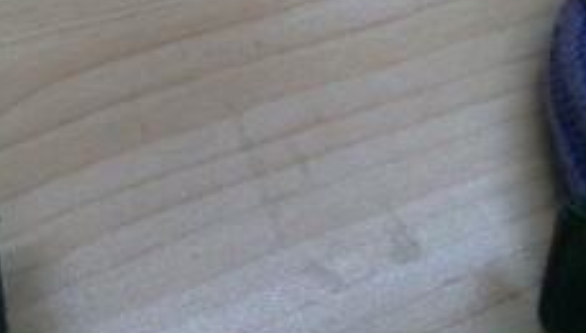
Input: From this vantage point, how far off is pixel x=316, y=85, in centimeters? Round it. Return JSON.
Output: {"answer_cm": 12}
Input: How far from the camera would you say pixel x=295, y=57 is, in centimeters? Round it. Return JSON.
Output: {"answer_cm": 12}
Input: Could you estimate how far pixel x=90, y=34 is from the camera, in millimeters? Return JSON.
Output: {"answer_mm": 119}
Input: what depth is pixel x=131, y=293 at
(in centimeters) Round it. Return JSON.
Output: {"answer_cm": 9}
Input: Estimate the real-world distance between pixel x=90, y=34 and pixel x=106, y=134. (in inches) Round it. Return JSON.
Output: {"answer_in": 1}
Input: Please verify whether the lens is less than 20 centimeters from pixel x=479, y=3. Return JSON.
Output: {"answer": true}
